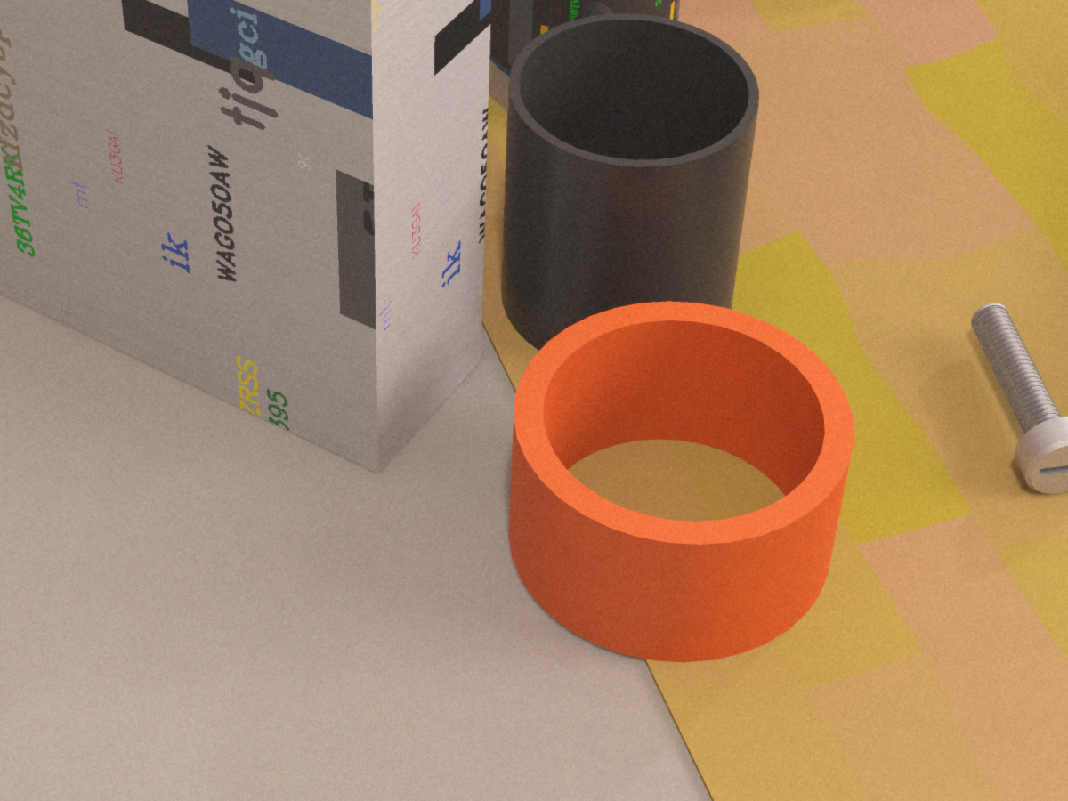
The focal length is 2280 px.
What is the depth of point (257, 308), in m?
0.645
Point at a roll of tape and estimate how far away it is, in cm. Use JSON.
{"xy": [689, 398], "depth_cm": 66.3}
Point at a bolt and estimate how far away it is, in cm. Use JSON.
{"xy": [1025, 401], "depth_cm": 67.1}
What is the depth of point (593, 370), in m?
0.644
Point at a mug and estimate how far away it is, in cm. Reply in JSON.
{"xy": [621, 208], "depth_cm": 64.8}
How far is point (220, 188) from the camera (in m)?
0.621
